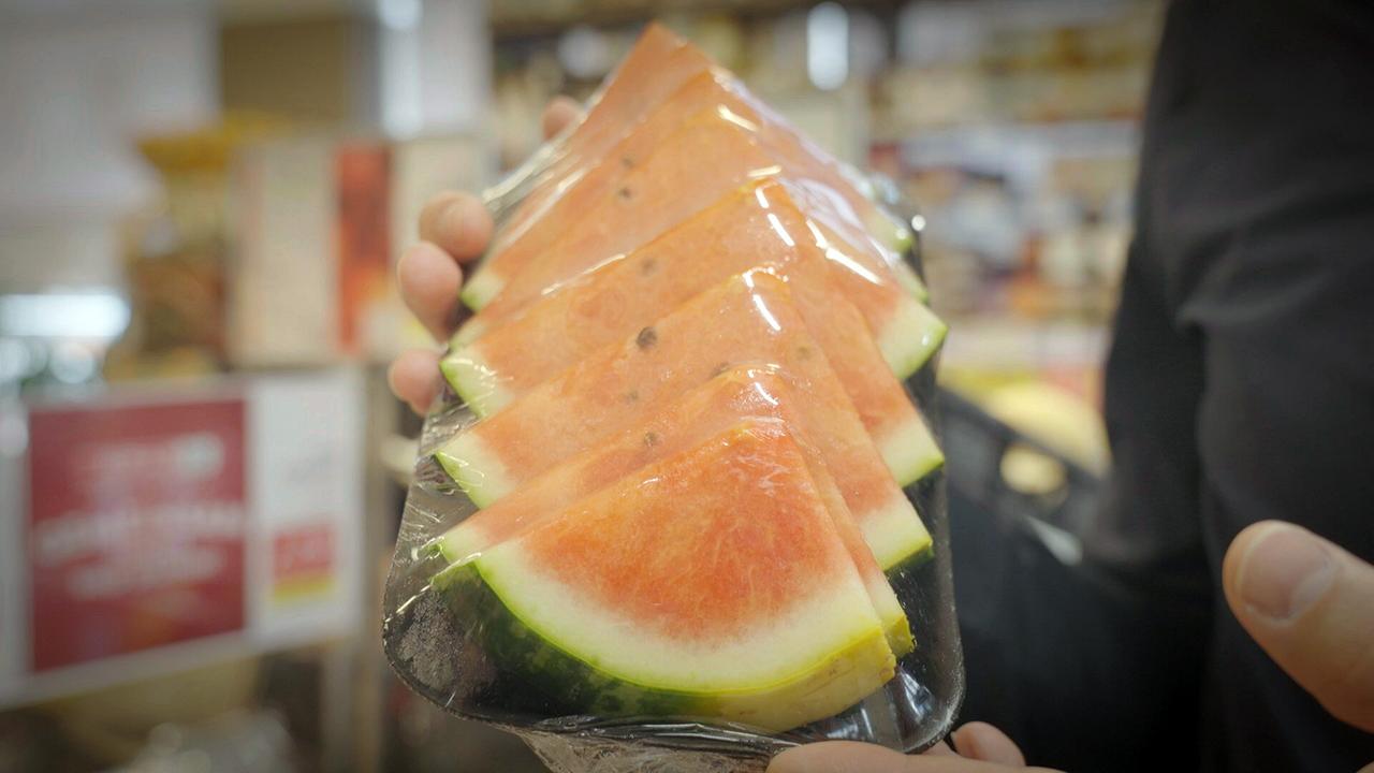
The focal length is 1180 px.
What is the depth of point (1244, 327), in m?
0.461
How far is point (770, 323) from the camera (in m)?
0.317
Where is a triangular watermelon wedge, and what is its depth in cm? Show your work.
Position in the image: (705, 265)
Opposite edges: (441, 365), (932, 316)
Span in the image = √((932 − 441)² + (365 − 316)²) = 493 px
Real span ≈ 14.5 cm
Depth = focal length × real span / span in the image = 1180 × 14.5 / 493 = 34.7 cm
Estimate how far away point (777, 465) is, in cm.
28.7
